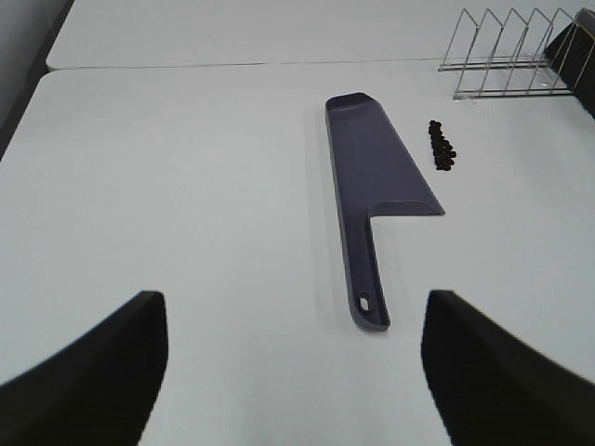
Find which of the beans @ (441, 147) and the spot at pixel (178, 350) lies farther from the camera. beans @ (441, 147)
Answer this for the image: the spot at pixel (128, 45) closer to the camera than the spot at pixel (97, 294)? no
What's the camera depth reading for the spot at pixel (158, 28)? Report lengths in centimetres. 77.4
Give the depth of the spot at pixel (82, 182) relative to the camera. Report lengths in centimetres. 52.9
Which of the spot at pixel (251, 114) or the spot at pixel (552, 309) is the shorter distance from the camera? spot at pixel (552, 309)
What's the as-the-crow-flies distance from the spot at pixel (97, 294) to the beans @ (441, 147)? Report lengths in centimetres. 42.8
